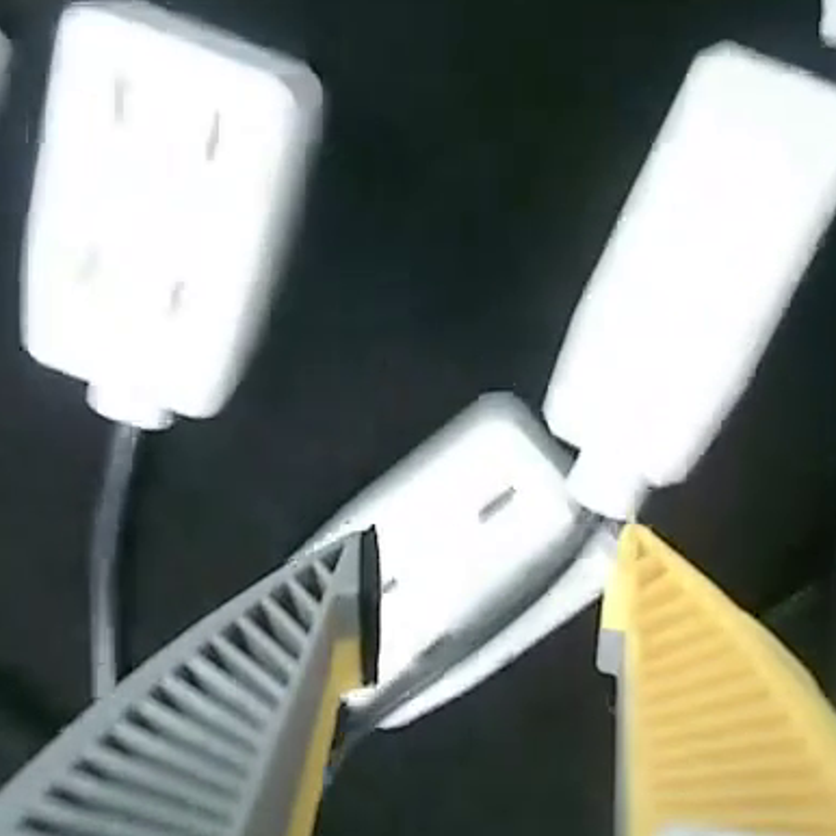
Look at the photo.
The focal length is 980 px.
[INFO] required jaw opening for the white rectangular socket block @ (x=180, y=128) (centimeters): 3.6
